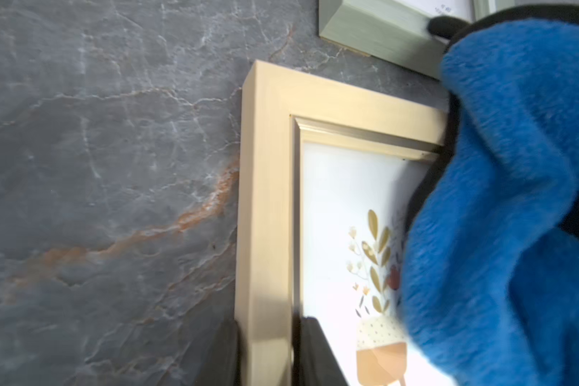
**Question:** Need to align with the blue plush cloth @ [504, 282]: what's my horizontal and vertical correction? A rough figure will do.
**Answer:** 3 inches right, 1 inch up

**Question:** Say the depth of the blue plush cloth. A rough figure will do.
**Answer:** 3 inches

